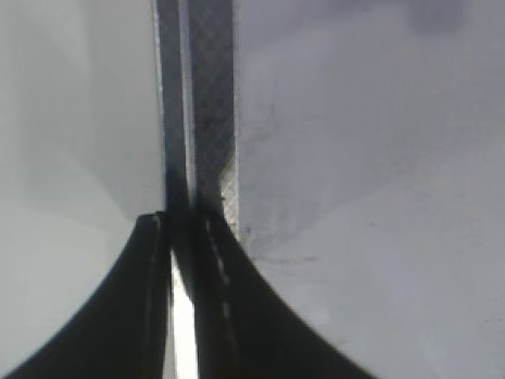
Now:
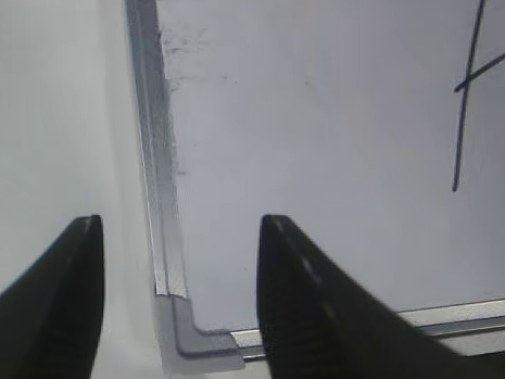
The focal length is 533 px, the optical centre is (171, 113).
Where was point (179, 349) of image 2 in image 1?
out of view
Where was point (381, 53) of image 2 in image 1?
out of view
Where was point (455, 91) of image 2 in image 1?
out of view
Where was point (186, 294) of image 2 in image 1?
out of view
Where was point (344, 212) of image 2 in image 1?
out of view
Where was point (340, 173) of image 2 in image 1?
out of view
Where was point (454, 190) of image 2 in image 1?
out of view
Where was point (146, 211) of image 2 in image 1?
out of view
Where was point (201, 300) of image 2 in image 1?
out of view
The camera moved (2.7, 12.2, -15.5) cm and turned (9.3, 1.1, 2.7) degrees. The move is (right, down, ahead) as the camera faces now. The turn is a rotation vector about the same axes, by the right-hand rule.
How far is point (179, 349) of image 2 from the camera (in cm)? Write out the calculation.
Same point in image 1: out of view, so can't triangulate
Depth ≈ 32.4 cm
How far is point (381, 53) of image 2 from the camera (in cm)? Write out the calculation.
Same point in image 1: out of view, so can't triangulate
Depth ≈ 31.3 cm
